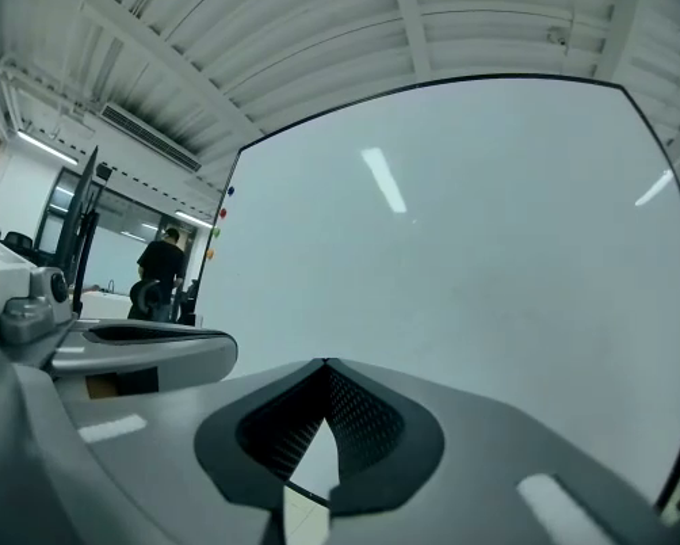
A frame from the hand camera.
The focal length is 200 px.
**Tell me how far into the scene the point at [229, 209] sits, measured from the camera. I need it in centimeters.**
56.7 centimeters.

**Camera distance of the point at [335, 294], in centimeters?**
35.5 centimeters.

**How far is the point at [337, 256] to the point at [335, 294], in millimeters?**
69 millimeters.

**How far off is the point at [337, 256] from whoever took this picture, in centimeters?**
36.9 centimeters.

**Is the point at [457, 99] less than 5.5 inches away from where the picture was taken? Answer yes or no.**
No.

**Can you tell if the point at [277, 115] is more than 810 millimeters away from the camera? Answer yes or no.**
Yes.

